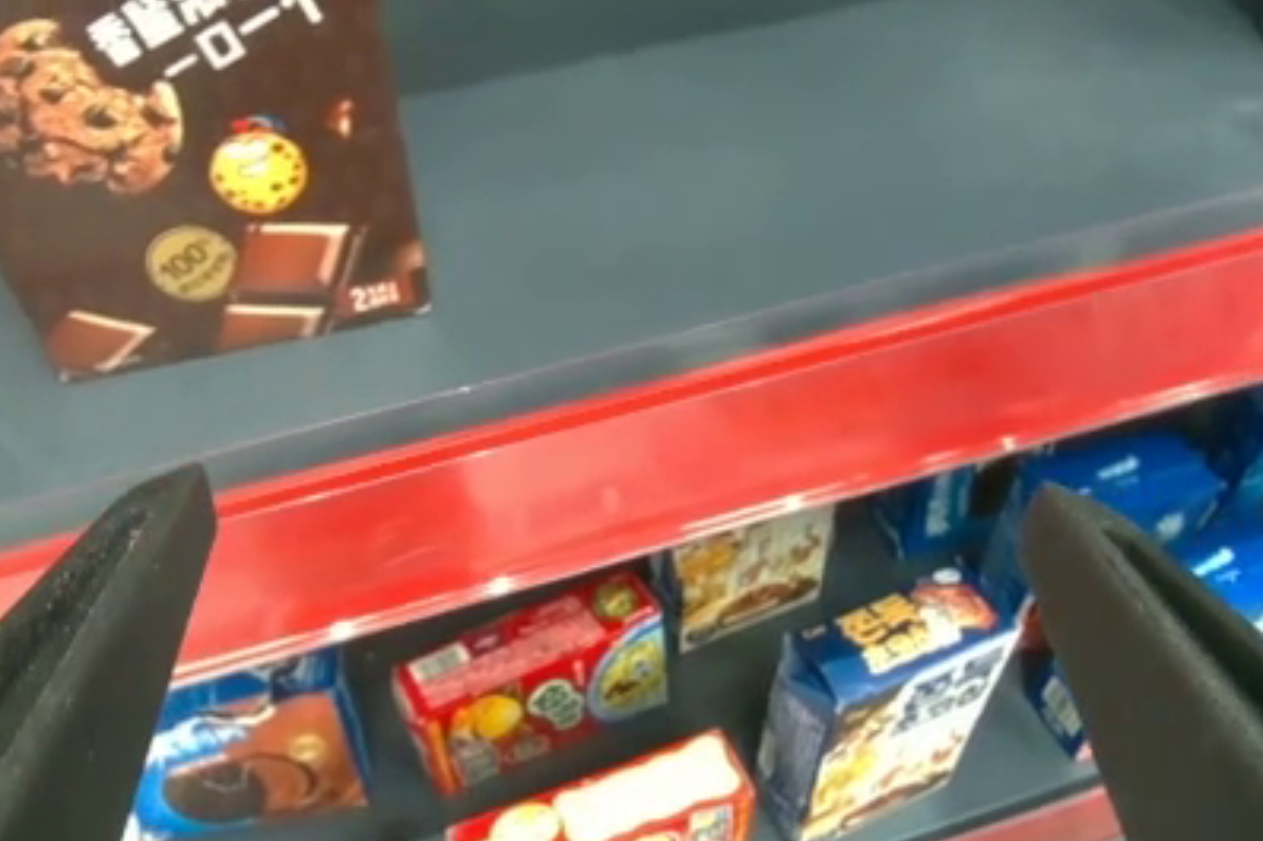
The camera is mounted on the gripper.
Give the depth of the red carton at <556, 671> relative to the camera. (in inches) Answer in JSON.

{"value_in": 23.7}

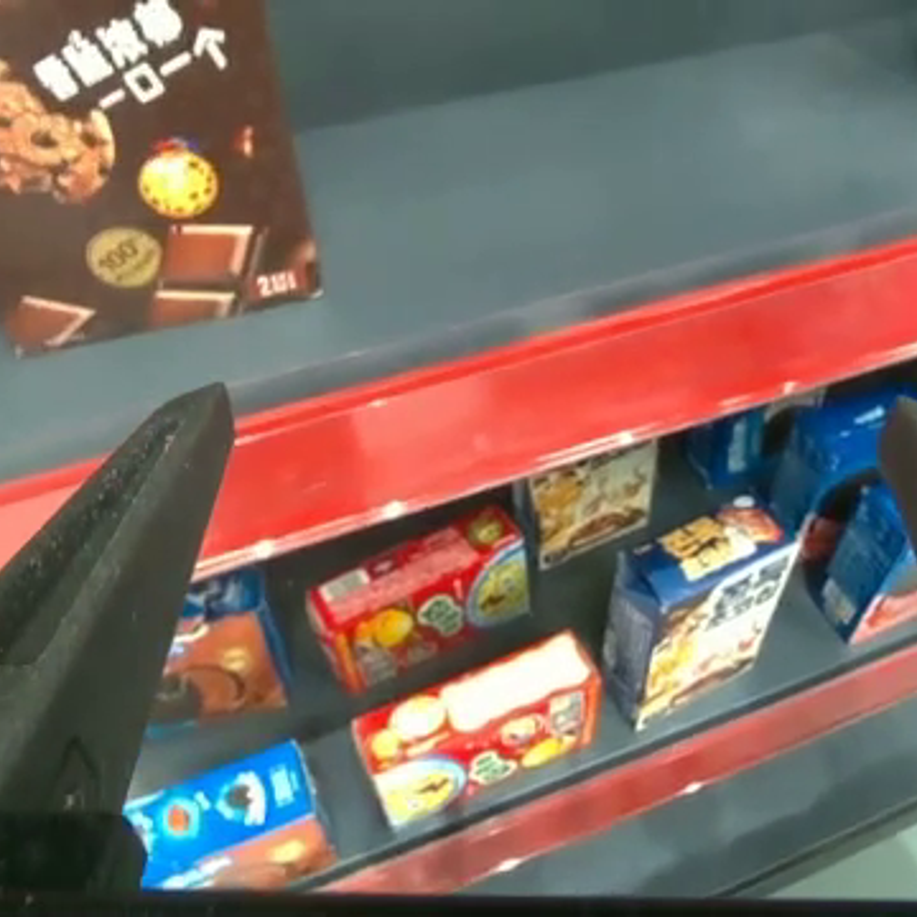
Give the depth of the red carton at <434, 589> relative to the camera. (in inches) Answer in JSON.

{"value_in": 23.5}

